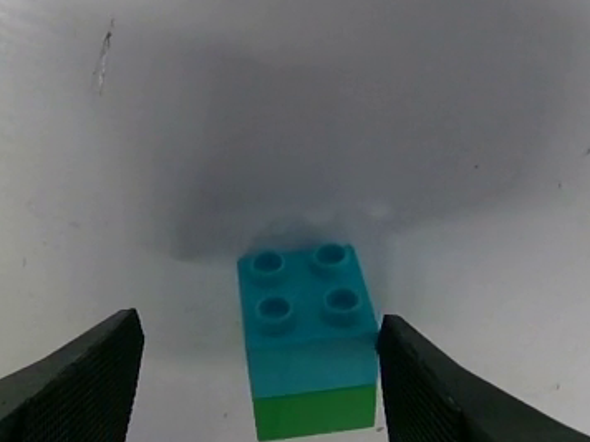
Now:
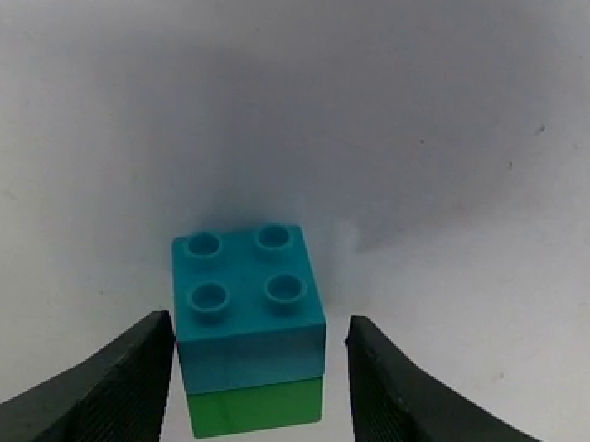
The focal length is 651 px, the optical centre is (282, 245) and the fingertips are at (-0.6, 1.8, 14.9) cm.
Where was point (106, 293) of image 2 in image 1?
[190, 311]
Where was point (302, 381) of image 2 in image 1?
[358, 387]
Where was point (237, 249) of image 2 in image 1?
[298, 265]
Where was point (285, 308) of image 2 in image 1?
[342, 319]
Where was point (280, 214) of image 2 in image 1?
[340, 233]
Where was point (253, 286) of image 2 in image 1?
[313, 299]
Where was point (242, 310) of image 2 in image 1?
[303, 320]
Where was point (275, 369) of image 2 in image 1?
[333, 376]
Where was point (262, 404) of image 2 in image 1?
[321, 409]
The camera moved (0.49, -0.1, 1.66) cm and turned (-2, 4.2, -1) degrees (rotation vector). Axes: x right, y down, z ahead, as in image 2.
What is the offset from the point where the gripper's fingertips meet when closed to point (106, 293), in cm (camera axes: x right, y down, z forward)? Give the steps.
Same point in image 1: (190, 311)
Lens distortion: small
Corrected for the turn = (190, 311) rotated by (2, -4.2, 1) degrees = (140, 287)
Disparity in x = 140 − 106 = 34 px
Pixels from centre = 140 − 282 = -142 px
Depth = (focal length × move right − pixels from centre × move ahead) ÷ disparity = (651 × 0.49 − (-142) × 1.66) ÷ 34 = (318.99 − (-235.72)) ÷ 34 = 554.71 ÷ 34 = 16.3 cm
Right of the camera = (x − centre x) × depth ÷ focal length = (106 − 282) × 16.3 ÷ 651 = -4.4 cm
Down from the camera = (y − centre y) × depth ÷ focal length = (293 − 245) × 16.3 ÷ 651 = 1.2 cm
Offset = (right, down, depth) − fingertips = (-4.4, 1.2, 16.3) − (-0.6, 1.8, 14.9) = (-3.8, -0.6, 1.4) cm
Between the fingers? maybe
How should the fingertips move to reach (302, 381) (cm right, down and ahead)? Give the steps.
Same point in image 1: (358, 387)
Lens distortion: small
Corrected for the turn = (358, 387) rotated by (2, -4.2, 1) degrees = (307, 363)
Disparity in y = 363 − 381 = -18 px
Pixels from centre = 363 − 245 = 118 px
Depth = (focal length × move down − pixels from centre × move ahead) ÷ disparity = (651 × (-0.1) − 118 × 1.66) ÷ (-18) = (-65.1 − 195.88) ÷ (-18) = -260.98 ÷ (-18) = 14.5 cm
Right of the camera = (x − centre x) × depth ÷ focal length = (302 − 282) × 14.5 ÷ 651 = 0.4 cm
Down from the camera = (y − centre y) × depth ÷ focal length = (381 − 245) × 14.5 ÷ 651 = 3.0 cm
Offset = (right, down, depth) − fingertips = (0.4, 3.0, 14.5) − (-0.6, 1.8, 14.9) = (1.0, 1.2, -0.4) cm
Between the fingers? yes
